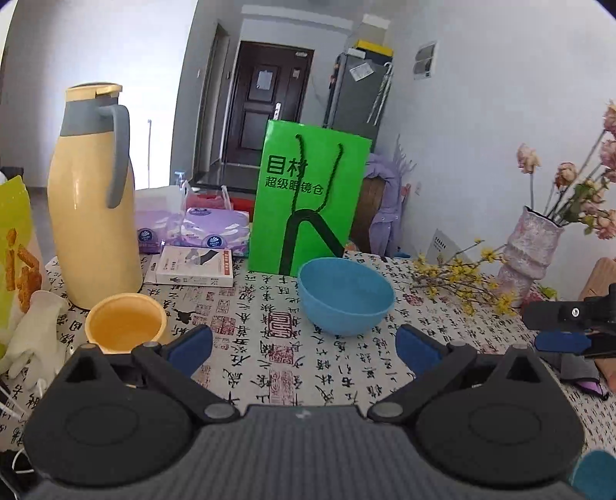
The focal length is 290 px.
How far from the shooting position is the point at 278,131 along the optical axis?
0.410 metres

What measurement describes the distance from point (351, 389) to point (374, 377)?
1.56 inches

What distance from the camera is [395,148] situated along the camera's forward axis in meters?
2.296

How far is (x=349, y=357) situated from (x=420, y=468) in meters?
0.347

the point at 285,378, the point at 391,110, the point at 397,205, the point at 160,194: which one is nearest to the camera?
the point at 285,378

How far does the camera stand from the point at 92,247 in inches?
11.65

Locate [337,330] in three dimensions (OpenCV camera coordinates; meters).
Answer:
(0.043, 0.098, 0.372)

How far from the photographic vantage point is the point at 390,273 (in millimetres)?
609

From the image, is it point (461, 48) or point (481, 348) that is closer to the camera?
point (481, 348)

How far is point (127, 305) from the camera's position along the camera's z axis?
0.913 feet

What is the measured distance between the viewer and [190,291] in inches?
16.73

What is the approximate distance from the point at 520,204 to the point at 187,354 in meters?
1.279

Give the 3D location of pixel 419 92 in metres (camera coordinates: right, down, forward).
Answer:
(0.903, -1.292, 1.878)

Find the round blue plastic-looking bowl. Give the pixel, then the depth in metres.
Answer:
(346,296), 0.464 metres

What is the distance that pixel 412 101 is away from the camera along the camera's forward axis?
1996 mm

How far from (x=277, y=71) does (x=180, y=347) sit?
473.9 centimetres

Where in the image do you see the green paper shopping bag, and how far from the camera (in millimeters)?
(308, 200), 464 millimeters

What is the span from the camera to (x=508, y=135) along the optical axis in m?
0.989

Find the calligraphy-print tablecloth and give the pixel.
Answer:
(277,346)

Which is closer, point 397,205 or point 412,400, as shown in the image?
point 412,400
